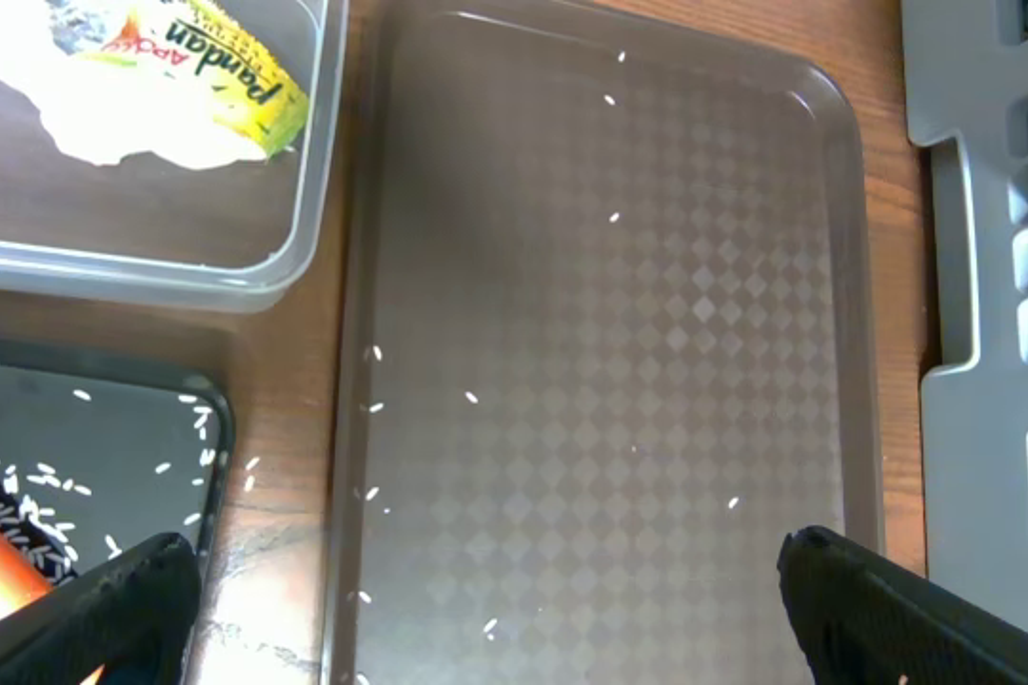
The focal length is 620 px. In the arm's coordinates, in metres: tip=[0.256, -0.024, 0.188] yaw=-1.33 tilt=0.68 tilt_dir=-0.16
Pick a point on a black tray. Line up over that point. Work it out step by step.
Black tray: at (69, 411)
Going straight down, the gripper lands at: (359, 484)
Error right in the image ≈ -0.117 m
Error up in the image ≈ 0.030 m
Image right, in the arm's axes = (cos(yaw), sin(yaw)) = (cos(-1.33), sin(-1.33)) = (0.238, -0.971)
Image up, in the arm's axes = (-sin(yaw), cos(yaw)) = (0.971, 0.238)
Move = error right × image right + error up × image up = -0.117 × (0.238, -0.971) + 0.030 × (0.971, 0.238) = (0.001, 0.121) m
Goal = tip + move = (0.256, -0.024) + (0.001, 0.121) = (0.257, 0.097) m
Length of the move = √(0.001² + 0.121²) = 0.121 m
Lined up to begin with (within 0.02 m)? 0.121 ≥ 0.02, so no
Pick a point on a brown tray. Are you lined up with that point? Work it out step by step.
Brown tray: at (642, 343)
Going straight down, the gripper lands at: (359, 484)
Error right in the image ≈ 0.144 m
Error up in the image ≈ 0.073 m
Image right, in the arm's axes = (cos(yaw), sin(yaw)) = (cos(-1.33), sin(-1.33)) = (0.238, -0.971)
Image up, in the arm's axes = (-sin(yaw), cos(yaw)) = (0.971, 0.238)
Move = error right × image right + error up × image up = 0.144 × (0.238, -0.971) + 0.073 × (0.971, 0.238) = (0.105, -0.122) m
Goal = tip + move = (0.256, -0.024) + (0.105, -0.122) = (0.361, -0.146) m
Length of the move = √(0.105² + (-0.122)²) = 0.161 m
Lined up (within 0.02 m)? 0.161 ≥ 0.02, so no
